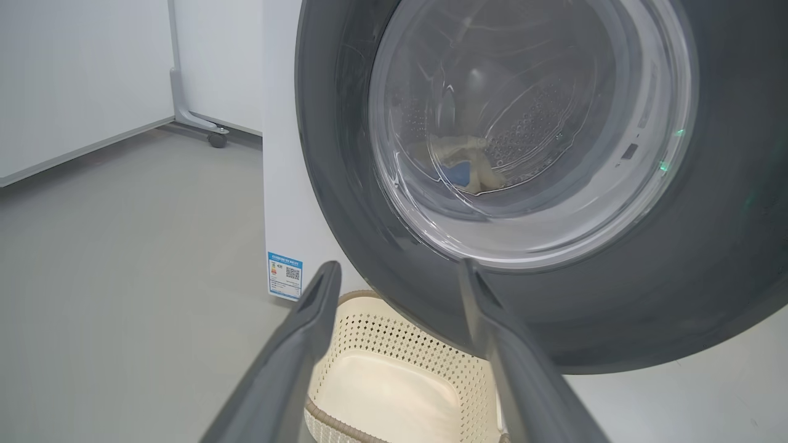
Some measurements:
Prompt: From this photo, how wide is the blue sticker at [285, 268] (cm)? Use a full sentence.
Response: Edge to edge, the blue sticker at [285, 268] spans 5.7cm.

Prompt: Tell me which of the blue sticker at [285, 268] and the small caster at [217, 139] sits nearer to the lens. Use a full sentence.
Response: Checking the blue sticker at [285, 268] against the small caster at [217, 139], the one with less depth is the blue sticker.

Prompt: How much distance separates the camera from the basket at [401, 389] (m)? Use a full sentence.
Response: Seen from the camera, the basket at [401, 389] lies at a depth of 0.517m.

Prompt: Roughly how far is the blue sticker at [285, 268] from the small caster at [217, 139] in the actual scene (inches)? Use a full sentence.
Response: The real-world distance between the blue sticker at [285, 268] and the small caster at [217, 139] is approximately 28.0in.

